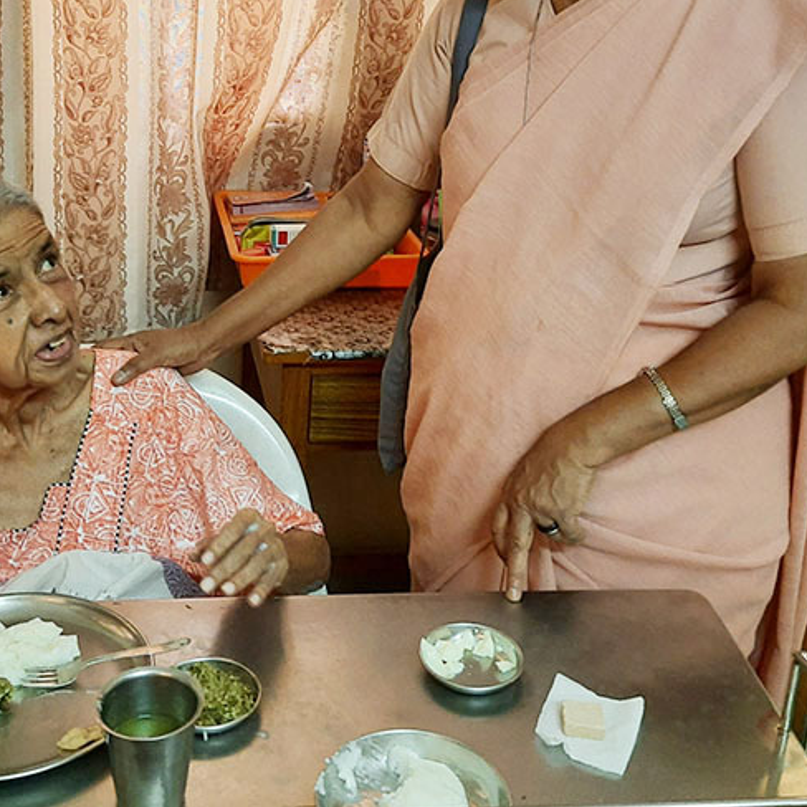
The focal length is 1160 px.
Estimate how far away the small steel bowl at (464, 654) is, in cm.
111.3
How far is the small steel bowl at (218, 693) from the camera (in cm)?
109.0
